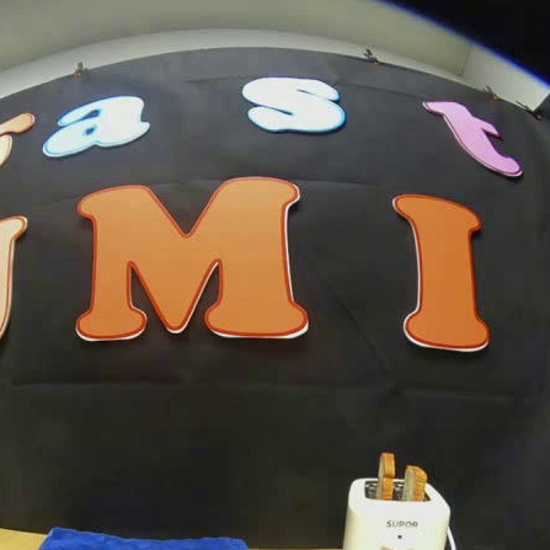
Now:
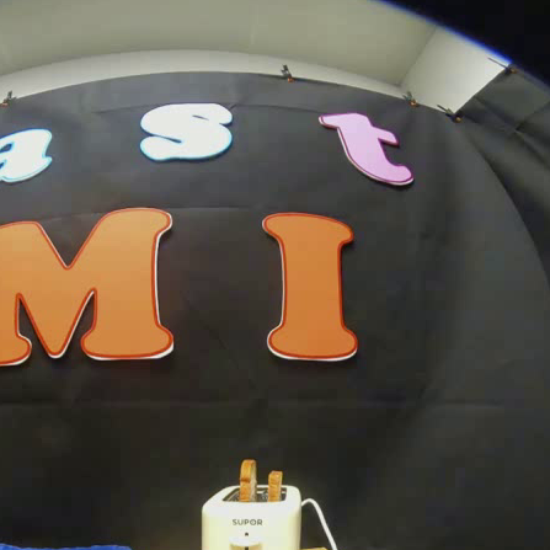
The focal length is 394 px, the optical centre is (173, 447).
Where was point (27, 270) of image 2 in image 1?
[139, 236]
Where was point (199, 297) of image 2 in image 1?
[330, 275]
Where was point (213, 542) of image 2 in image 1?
[359, 543]
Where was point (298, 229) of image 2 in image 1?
[428, 211]
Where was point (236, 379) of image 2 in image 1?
[370, 365]
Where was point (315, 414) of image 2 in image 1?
[446, 406]
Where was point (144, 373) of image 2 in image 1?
[273, 354]
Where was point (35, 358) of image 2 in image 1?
[150, 333]
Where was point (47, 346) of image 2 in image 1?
[165, 320]
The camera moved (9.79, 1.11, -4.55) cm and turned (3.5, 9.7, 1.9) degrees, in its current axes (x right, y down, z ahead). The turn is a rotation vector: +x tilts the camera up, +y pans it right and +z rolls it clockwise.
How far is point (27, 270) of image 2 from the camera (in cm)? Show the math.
In image 1: (139, 236)
Lens distortion: too large to triangulate
Estimated depth ≈ 62.6 cm
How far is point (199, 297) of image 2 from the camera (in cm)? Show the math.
In image 1: (330, 275)
Lens distortion: too large to triangulate
Estimated depth ≈ 61.0 cm
